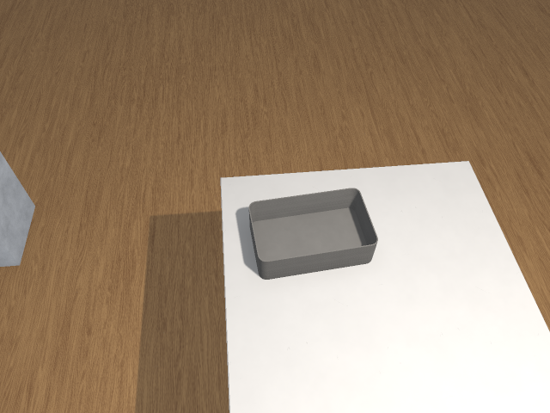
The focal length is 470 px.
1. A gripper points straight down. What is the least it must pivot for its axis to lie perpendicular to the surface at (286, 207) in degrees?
90°
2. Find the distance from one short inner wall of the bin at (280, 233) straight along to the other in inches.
10.1 in
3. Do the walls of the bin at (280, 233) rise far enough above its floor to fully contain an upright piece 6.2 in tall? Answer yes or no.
No
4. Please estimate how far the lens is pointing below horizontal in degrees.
52°
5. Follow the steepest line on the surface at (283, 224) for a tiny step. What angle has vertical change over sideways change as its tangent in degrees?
0°
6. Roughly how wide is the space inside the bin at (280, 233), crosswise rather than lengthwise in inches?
6.2 in
